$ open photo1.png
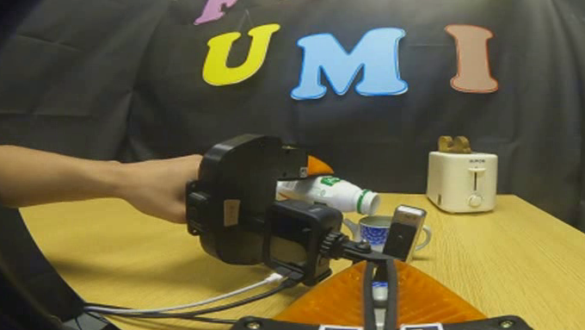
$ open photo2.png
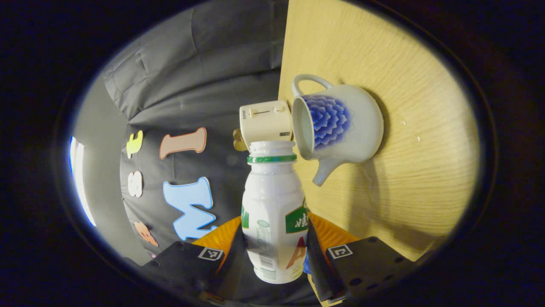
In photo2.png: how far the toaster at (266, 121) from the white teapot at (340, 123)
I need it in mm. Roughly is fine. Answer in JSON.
{"result_mm": 330}
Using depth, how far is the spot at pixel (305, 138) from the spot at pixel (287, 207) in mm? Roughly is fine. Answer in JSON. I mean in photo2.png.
{"result_mm": 76}
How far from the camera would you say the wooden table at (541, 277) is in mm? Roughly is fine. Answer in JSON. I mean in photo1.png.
{"result_mm": 165}
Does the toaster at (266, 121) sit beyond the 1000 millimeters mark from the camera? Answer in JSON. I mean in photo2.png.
{"result": false}
